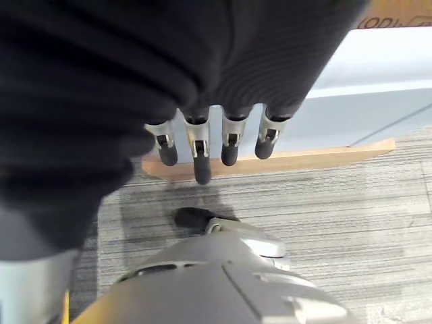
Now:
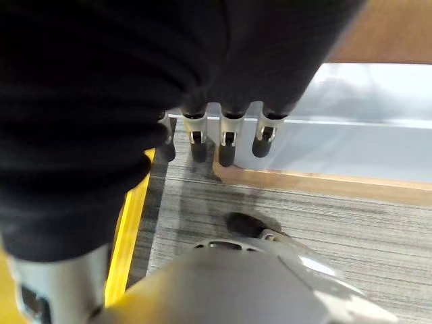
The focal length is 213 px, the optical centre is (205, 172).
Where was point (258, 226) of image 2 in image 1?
[205, 217]
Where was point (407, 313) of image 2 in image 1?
[343, 260]
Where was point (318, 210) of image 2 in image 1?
[258, 188]
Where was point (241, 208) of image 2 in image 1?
[188, 202]
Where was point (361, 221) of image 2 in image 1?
[294, 190]
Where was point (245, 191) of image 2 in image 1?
[188, 184]
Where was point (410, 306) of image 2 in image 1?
[345, 254]
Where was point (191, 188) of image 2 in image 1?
[130, 193]
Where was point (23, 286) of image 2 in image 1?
out of view
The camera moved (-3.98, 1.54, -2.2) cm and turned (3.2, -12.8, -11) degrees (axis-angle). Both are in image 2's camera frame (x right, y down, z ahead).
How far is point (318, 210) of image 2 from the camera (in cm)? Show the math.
Same point in image 1: (258, 188)
Lens distortion: small
With the camera's turn undone = (258, 188) rotated by (-3.2, 12.8, 11) degrees = (307, 217)
Shift in x = 307 − 318 = -11 px
Pixels from centre = 307 − 205 = 102 px
Depth = (focal length × move right − pixels from centre × move ahead) ÷ shift = (213 × (-3.98) − 102 × (-2.2)) ÷ (-11) = (-847.74 − (-224.4)) ÷ (-11) = -623.34 ÷ (-11) = 56.7 cm
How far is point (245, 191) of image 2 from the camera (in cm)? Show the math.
Same point in image 1: (188, 184)
Lens distortion: small
With the camera's turn undone = (188, 184) rotated by (-3.2, 12.8, 11) degrees = (232, 197)
Shift in x = 232 − 245 = -13 px
Pixels from centre = 232 − 205 = 27 px
Depth = (focal length × move right − pixels from centre × move ahead) ÷ shift = (213 × (-3.98) − 27 × (-2.2)) ÷ (-13) = (-847.74 − (-59.4)) ÷ (-13) = -788.34 ÷ (-13) = 60.6 cm
